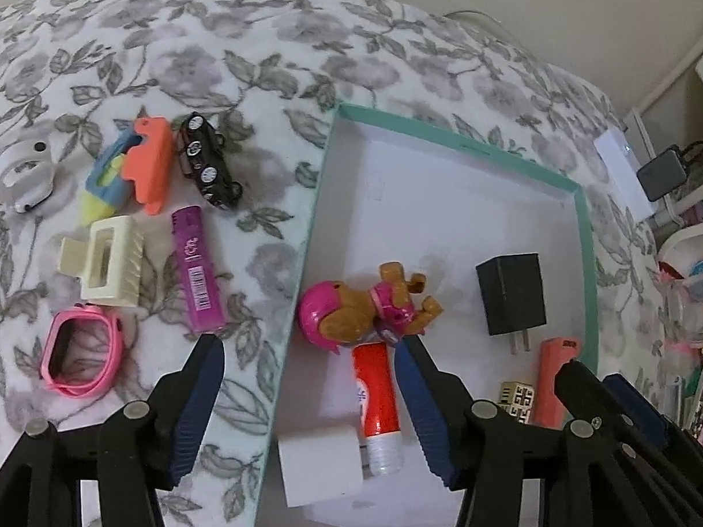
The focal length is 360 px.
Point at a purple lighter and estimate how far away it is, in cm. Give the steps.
Position in the image: (196, 278)
Edges: (178, 274), (213, 266)
Span in the image = sqrt((213 - 178)^2 + (274 - 266)^2) = 36 px
Real span ≈ 2.2 cm
Depth = focal length * real span / span in the image = 360 * 2.2 / 36 = 22.0 cm
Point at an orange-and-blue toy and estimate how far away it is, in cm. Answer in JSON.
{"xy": [136, 172], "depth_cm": 21.5}
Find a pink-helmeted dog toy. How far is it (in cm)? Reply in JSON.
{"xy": [354, 316], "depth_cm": 17.7}
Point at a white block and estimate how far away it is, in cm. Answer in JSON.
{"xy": [320, 466], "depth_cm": 16.0}
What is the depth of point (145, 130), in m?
0.226
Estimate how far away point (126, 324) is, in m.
0.201
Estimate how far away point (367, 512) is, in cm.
17.5
